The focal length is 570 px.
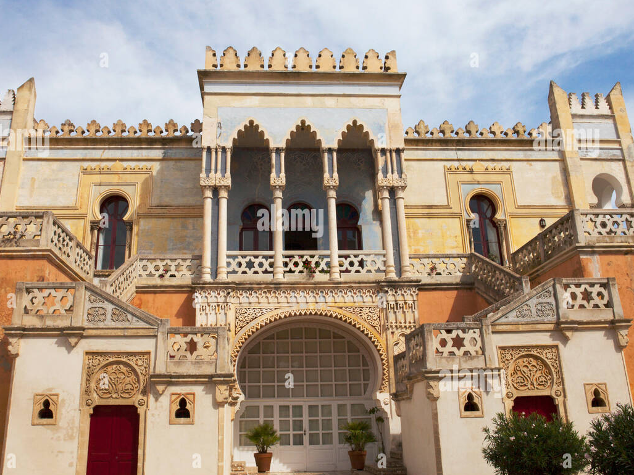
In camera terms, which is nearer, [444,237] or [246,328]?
[246,328]

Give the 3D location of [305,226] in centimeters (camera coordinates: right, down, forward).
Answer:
(-35, -33, 1755)

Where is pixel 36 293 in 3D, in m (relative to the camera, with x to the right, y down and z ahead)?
(-5.04, 1.00, 10.11)

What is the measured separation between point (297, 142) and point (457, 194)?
218 inches

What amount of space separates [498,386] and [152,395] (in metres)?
5.94

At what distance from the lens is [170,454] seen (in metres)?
9.31

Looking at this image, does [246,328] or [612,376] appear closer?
[612,376]

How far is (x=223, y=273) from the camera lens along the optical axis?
14.5 meters

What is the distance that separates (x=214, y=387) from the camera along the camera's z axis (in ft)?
31.6

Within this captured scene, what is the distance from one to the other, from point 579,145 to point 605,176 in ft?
4.49

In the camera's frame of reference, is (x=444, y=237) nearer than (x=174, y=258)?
No

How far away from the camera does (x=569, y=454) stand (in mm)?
7263

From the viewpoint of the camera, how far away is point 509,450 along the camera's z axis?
7.65m

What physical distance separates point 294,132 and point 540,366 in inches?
363

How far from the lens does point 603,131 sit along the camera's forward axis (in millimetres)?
20367

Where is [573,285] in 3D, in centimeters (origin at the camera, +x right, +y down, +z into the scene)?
(474, 90, 1085)

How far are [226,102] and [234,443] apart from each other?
9234 mm

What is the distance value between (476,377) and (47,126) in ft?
51.6

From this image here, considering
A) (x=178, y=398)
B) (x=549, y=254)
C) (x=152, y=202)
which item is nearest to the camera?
(x=178, y=398)

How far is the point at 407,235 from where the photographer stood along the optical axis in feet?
60.1

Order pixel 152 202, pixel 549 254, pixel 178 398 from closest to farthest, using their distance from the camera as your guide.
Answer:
pixel 178 398 < pixel 549 254 < pixel 152 202

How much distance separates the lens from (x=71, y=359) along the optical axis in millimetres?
9805

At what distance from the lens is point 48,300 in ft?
33.0
